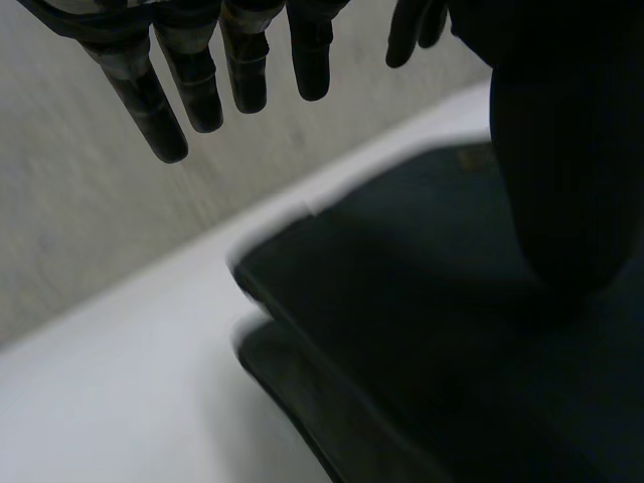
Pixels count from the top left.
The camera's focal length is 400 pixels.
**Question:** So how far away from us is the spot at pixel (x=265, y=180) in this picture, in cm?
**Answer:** ~69.4 cm

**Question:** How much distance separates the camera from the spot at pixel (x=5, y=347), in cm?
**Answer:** ~55.5 cm

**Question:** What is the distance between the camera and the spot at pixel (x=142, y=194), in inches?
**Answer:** ~23.7 in

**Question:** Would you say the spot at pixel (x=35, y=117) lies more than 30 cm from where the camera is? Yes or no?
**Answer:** Yes

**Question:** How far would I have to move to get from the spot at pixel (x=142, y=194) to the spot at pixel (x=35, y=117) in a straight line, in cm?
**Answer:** ~16.4 cm

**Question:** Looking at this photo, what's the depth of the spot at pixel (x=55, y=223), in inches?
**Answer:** ~22.0 in

